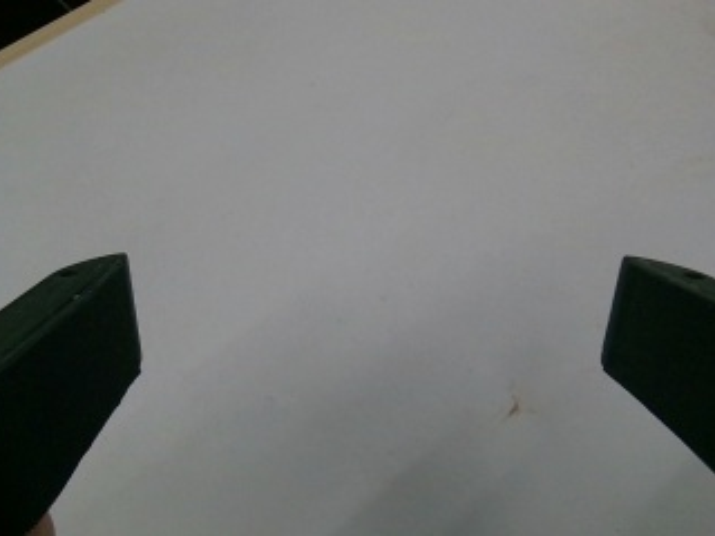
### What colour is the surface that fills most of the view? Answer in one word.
White

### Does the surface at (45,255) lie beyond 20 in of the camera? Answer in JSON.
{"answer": false}

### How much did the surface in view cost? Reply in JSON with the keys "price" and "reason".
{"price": null, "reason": "The photo doesn't show what it cost."}

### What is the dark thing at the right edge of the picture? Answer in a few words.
a gripper finger

